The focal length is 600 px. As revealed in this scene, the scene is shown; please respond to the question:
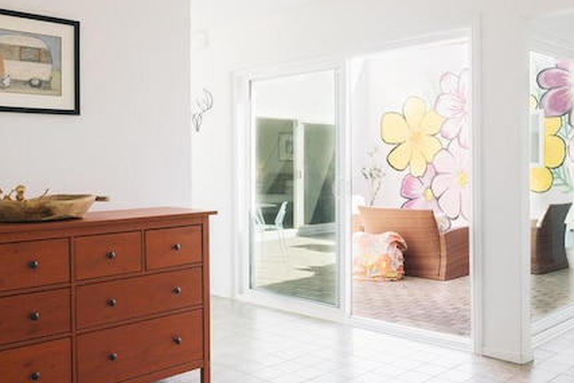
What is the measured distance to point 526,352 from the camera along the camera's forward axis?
3.46m

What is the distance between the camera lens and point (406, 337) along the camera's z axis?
4.04 m

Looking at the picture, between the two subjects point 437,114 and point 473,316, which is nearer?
point 473,316

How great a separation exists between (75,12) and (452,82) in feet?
16.5

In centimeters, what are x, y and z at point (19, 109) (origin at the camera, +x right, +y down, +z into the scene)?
(-133, -41, 304)

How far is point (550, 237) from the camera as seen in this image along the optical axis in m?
4.26

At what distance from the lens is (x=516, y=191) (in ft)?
11.1

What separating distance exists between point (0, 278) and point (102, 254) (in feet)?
1.45

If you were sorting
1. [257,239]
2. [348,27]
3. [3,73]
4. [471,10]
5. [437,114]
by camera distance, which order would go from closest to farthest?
[3,73], [471,10], [348,27], [257,239], [437,114]

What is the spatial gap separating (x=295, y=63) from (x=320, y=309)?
1.94 m

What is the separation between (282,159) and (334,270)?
1012 mm

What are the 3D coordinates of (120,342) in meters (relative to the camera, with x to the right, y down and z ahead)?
(-0.79, 0.71, 2.90)

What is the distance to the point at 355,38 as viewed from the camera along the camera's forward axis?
423 cm

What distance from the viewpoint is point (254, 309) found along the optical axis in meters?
4.92

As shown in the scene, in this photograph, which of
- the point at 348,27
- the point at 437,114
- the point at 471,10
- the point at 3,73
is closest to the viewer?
the point at 3,73

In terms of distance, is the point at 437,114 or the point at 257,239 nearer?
the point at 257,239

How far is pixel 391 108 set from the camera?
7.67 meters

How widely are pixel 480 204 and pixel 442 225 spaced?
10.5 feet

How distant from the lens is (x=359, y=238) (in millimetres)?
6201

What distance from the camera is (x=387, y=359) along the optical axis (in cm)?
362

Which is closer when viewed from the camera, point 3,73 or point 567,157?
point 3,73

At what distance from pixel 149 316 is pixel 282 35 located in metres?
2.65

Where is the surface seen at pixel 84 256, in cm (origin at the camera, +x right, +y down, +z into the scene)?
(-91, 29, 277)
